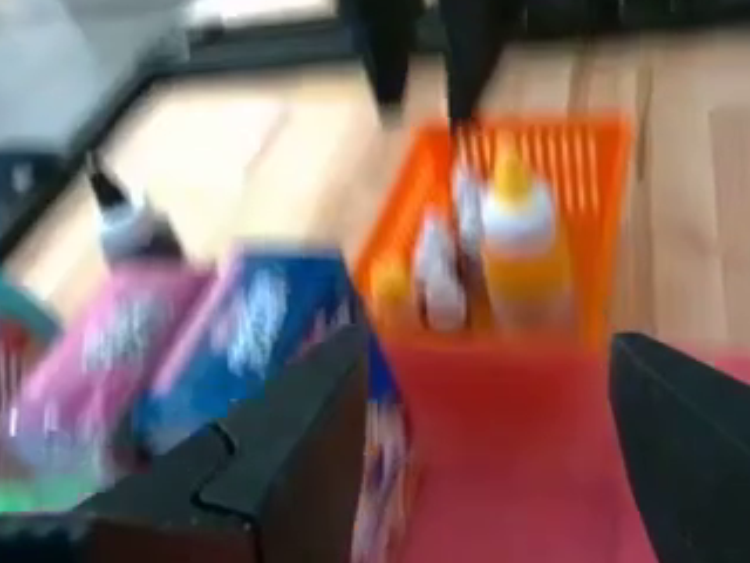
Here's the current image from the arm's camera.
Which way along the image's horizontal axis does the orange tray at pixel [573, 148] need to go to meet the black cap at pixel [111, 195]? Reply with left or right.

Left

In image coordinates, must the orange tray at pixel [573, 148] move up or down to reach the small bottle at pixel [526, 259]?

Down

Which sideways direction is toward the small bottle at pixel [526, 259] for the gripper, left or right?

Right

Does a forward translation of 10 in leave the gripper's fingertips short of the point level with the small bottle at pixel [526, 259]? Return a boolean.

False

